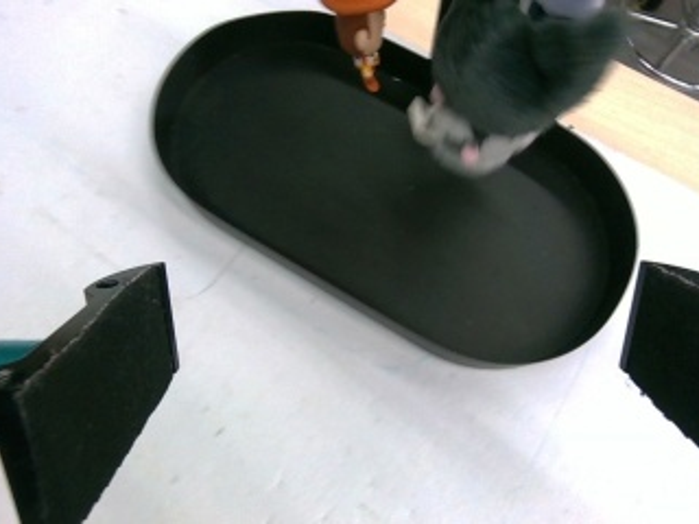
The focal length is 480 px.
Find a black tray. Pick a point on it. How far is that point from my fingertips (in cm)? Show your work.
Where the fingertips would meet: pixel (384, 289), depth ≈ 11.2 cm
Black tray: pixel (488, 260), depth ≈ 28.3 cm
Ahead = object depth - fingertip depth = 28.3 - 11.2 = 17.1 cm
Right of the fingertips ≈ 7.5 cm
Down from the fingertips ≈ -0.7 cm
Straight-line distance = sqrt(ahead^2 + right^2 + down^2) = sqrt(17.1^2 + 7.5^2 + (-0.7)^2) = 18.7 cm
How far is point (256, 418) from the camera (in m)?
0.259
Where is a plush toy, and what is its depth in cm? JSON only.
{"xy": [372, 25], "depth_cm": 20.8}
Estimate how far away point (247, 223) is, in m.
0.293
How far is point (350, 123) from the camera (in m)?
0.314
